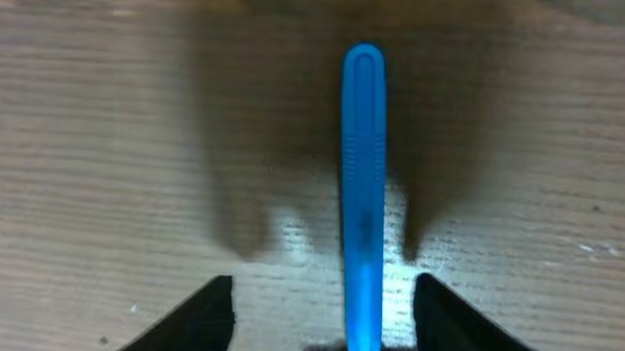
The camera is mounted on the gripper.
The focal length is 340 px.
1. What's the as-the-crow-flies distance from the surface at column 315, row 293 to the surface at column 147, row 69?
The straight-line distance between the surface at column 315, row 293 and the surface at column 147, row 69 is 83 mm.
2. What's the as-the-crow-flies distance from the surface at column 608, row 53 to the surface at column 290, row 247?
The straight-line distance between the surface at column 608, row 53 and the surface at column 290, row 247 is 95 mm.
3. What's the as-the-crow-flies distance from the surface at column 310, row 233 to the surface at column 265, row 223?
The straight-line distance between the surface at column 310, row 233 and the surface at column 265, row 223 is 14 mm.
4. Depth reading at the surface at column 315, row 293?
Along the camera's viewing axis, the surface at column 315, row 293 is 111 mm out.
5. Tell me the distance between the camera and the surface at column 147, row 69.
From the viewpoint of this photo, the surface at column 147, row 69 is 87 mm away.
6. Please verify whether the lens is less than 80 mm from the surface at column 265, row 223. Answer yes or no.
no
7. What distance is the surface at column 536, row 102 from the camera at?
From the lens, the surface at column 536, row 102 is about 82 mm away.
